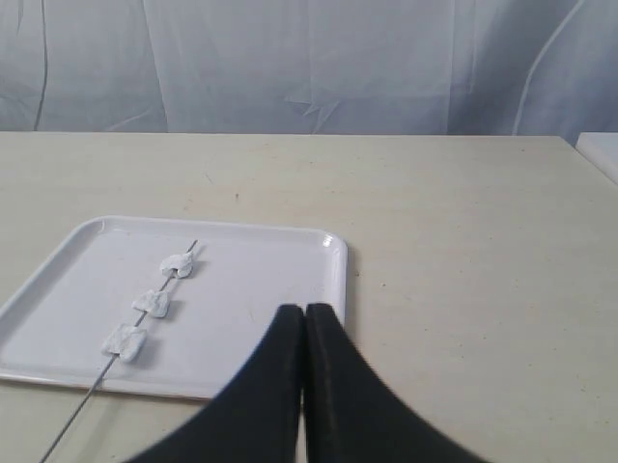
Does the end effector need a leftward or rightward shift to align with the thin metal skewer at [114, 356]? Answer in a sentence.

The thin metal skewer at [114, 356] lies to the gripper's left.

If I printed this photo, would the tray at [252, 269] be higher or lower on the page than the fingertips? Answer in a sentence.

The tray at [252, 269] is higher in the photo.

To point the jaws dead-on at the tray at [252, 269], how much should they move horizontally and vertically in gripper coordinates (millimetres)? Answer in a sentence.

The sideways and vertical offset from the gripper's axis to the tray at [252, 269] is 46 mm left and 125 mm down.

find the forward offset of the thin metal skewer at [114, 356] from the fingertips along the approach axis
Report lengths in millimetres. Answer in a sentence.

The forward distance from the fingertips along the gripper's axis to the thin metal skewer at [114, 356] is 183 mm.

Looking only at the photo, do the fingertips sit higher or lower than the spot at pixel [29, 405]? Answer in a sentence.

The fingertips are higher in the photo.

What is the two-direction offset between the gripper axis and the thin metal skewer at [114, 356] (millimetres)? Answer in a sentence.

In the gripper's frame, pointing the fingers straight at the thin metal skewer at [114, 356] calls for a shift of 134 mm left and 143 mm down.

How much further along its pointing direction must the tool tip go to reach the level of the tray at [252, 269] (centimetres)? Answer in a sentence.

In the gripper's forward direction, the gap from the tips to the tray at [252, 269] measures 28.1 cm.

